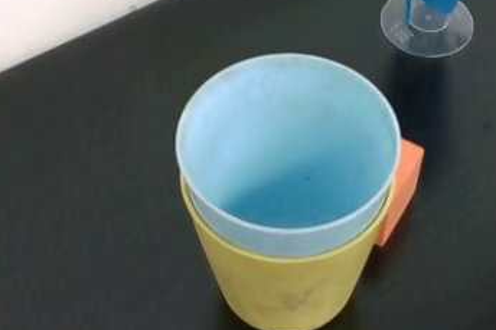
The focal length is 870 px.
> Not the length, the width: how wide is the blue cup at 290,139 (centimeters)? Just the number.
7.5
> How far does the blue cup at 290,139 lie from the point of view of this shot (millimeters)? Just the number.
342
